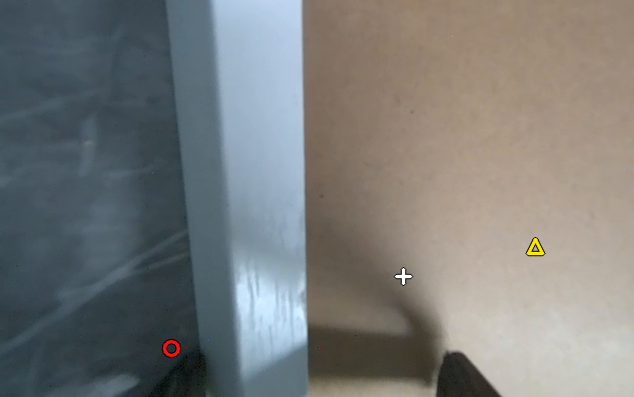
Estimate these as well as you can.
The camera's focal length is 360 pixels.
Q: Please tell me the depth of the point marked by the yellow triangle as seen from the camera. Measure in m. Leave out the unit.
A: 0.091
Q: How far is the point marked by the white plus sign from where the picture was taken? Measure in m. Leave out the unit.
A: 0.098
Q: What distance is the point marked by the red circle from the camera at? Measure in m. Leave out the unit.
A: 0.093
